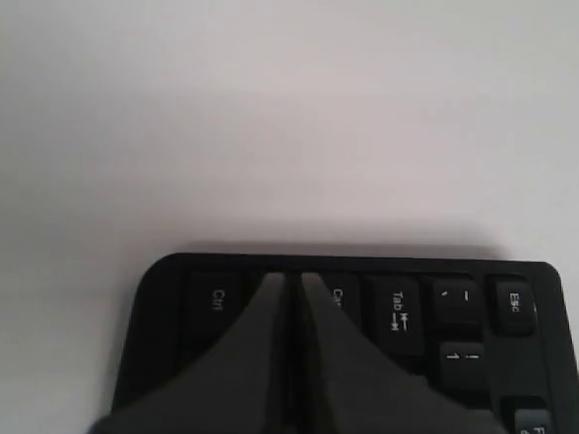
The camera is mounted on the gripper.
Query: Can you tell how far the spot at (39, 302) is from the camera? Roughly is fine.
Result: 0.16 metres
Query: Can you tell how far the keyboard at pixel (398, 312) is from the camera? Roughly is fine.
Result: 0.15 metres
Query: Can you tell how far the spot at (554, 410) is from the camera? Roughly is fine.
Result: 0.15 metres
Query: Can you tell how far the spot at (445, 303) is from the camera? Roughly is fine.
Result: 0.16 metres
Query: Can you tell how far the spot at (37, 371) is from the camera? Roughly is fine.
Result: 0.16 metres
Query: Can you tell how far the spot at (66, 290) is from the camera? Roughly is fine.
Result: 0.17 metres
